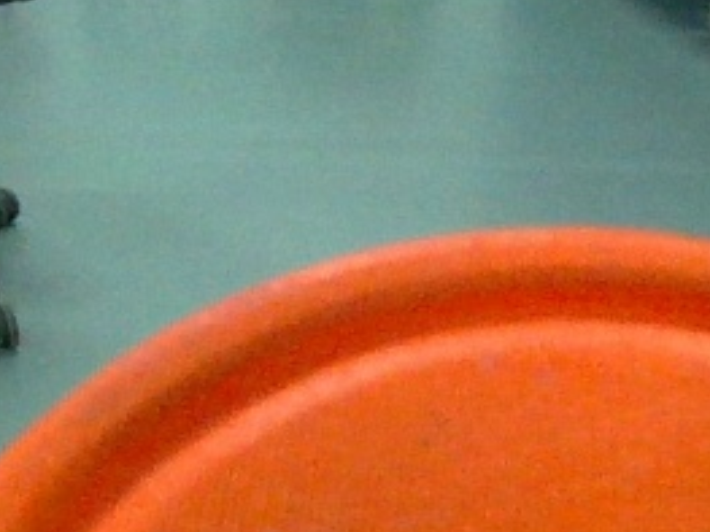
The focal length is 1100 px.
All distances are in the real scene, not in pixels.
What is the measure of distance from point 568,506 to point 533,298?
2.3cm

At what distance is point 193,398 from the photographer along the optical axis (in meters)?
0.10

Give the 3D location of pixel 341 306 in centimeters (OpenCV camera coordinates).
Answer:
(-0.2, 0.4, 11.0)

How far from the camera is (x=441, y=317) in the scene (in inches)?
4.36

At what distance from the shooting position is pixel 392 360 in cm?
10.7

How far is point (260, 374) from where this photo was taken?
10.6cm

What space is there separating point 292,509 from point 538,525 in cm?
2.2

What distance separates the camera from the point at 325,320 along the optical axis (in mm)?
109

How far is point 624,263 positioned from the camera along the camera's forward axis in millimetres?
113

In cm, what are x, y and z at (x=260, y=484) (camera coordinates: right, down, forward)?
(-0.9, 2.0, 9.9)

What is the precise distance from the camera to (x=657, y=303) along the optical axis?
112 mm

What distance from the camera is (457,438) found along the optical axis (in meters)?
0.10

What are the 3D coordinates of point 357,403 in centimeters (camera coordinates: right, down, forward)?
(0.0, 1.3, 10.4)

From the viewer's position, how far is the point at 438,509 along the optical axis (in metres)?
0.10
